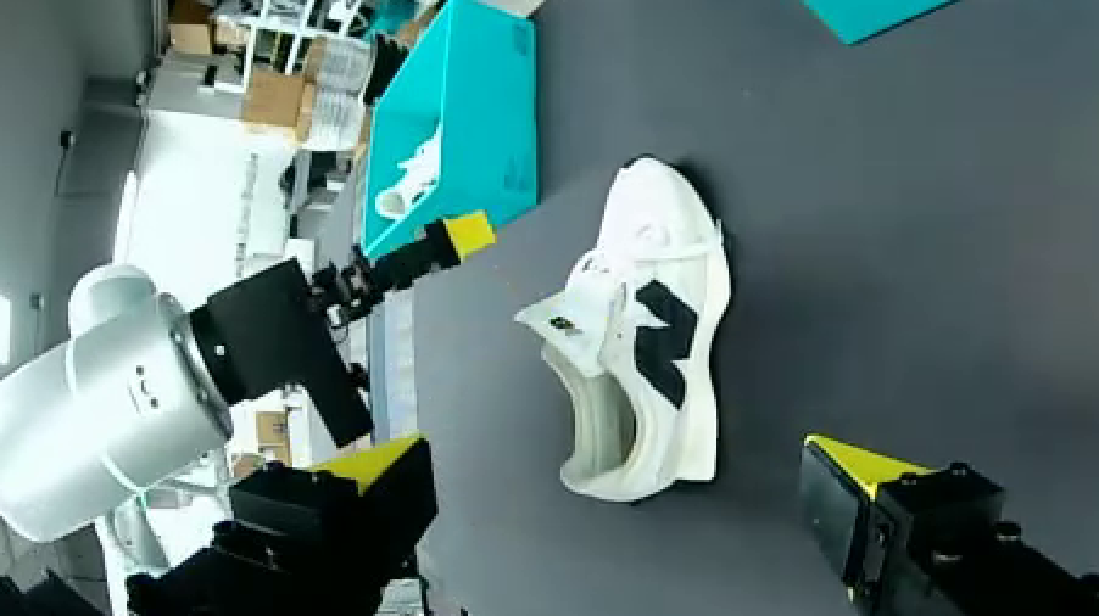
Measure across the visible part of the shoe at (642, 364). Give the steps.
Actual size ≈ 22.7 cm
Opposite edges: (603, 217), (674, 481)
Apparent size = √((674 - 603)² + (481 - 217)²) = 273 px
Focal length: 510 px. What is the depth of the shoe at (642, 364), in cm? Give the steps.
Distance from the camera = focal length · actual size / apparent size = 510 · 22.7 / 273 = 42.4 cm
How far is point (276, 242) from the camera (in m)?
3.777
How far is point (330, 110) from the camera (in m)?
2.483
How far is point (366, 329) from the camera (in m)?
1.309
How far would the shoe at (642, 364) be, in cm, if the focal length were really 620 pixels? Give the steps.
Distance from the camera = focal length · actual size / apparent size = 620 · 22.7 / 273 = 51.6 cm
